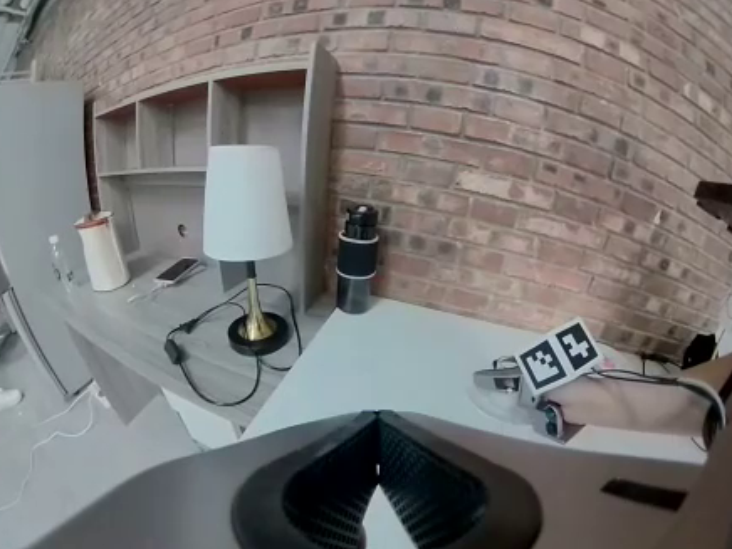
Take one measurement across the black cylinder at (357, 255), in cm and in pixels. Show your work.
Real size ≈ 25.1 cm
Endpoints: (353, 313), (361, 206)
Size in the image = √((361 − 353)² + (313 − 206)²) = 107 px
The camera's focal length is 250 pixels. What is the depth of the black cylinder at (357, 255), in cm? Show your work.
Distance from the camera = focal length × real size ÷ size in the image = 250 × 25.1 ÷ 107 = 58.6 cm
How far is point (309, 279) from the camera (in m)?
0.625
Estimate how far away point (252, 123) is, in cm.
55.9
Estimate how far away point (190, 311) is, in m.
0.561
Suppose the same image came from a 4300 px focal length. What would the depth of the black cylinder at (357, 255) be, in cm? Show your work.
Distance from the camera = focal length × real size ÷ size in the image = 4300 × 25.1 ÷ 107 = 1008.7 cm
